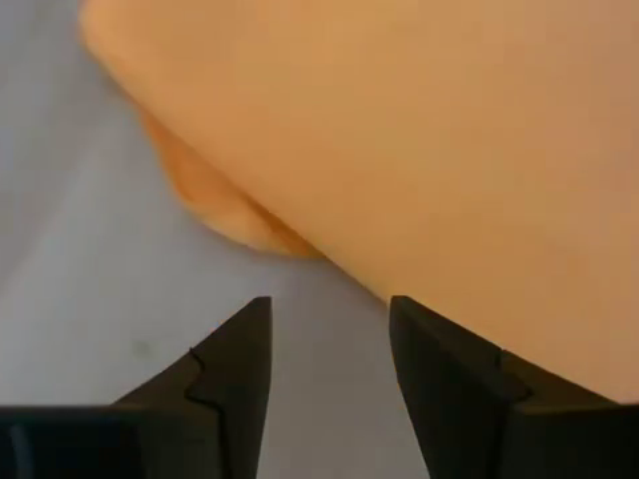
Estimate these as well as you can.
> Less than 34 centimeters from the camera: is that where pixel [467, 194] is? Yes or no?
yes
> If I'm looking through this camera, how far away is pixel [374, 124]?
16.9 centimeters
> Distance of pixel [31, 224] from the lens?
15.4 centimeters
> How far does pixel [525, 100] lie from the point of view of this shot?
17.5 centimeters
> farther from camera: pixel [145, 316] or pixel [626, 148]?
pixel [626, 148]
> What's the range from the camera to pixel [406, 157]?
16.7 centimeters
